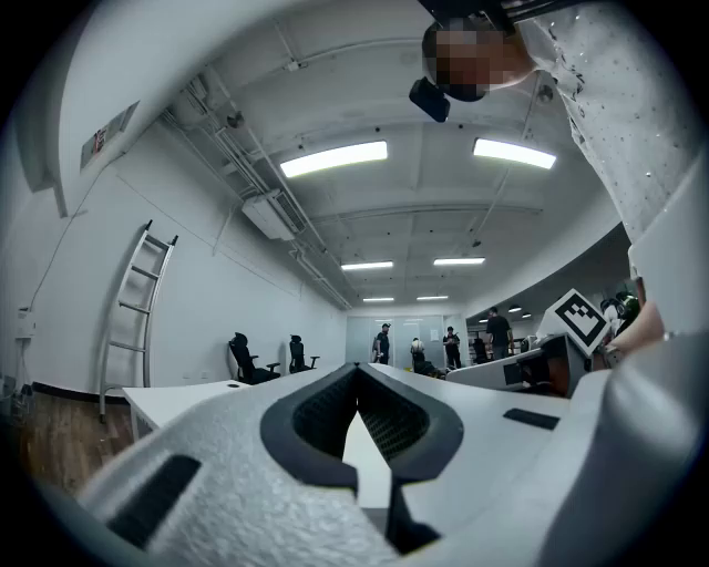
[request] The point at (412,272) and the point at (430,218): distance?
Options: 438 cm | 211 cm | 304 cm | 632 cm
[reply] 304 cm
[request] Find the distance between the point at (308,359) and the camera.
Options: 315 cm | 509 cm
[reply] 509 cm
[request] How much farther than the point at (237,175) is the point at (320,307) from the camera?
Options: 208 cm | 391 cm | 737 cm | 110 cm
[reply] 391 cm
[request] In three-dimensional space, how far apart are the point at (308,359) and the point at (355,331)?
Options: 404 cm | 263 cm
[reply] 263 cm
